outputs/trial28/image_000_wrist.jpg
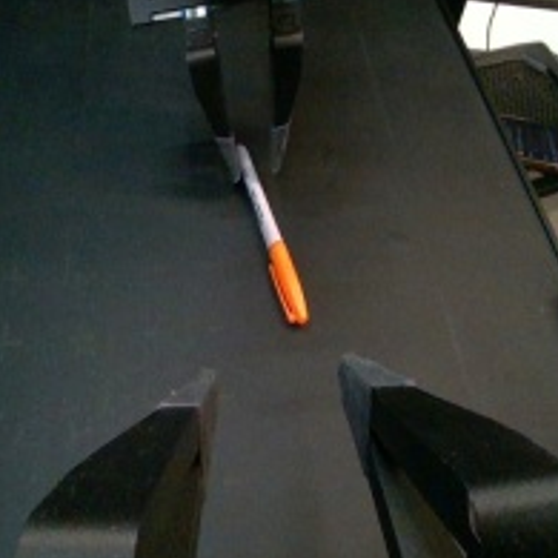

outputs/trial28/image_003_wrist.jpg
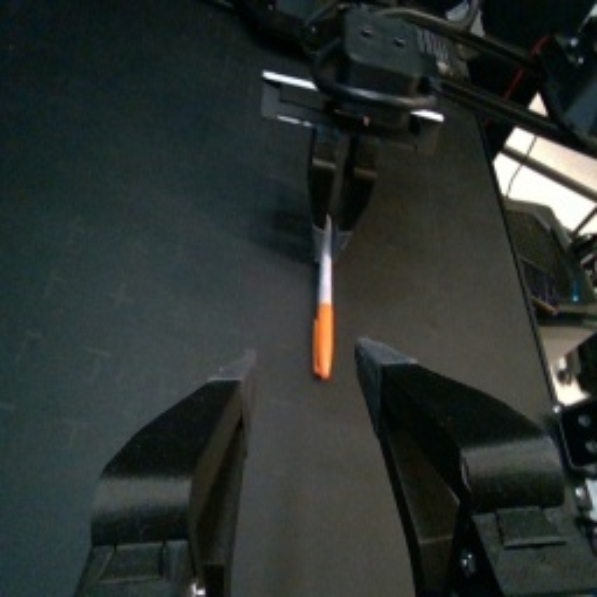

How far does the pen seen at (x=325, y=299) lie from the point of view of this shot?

34.9 cm

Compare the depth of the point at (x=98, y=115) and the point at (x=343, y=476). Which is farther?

the point at (x=98, y=115)

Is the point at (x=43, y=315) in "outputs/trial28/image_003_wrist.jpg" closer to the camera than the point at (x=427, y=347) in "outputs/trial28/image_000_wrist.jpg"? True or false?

true

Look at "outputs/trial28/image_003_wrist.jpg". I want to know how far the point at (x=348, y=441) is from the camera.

31.1 cm

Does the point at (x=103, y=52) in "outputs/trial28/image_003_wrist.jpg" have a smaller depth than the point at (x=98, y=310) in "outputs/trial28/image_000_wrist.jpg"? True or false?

false

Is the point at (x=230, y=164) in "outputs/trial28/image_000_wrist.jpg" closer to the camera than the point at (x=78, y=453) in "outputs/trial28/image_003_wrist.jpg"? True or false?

false

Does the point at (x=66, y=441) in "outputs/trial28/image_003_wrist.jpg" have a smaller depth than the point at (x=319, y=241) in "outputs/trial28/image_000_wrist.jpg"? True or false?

true

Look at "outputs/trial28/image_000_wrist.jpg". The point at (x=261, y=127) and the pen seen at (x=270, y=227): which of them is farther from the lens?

the point at (x=261, y=127)

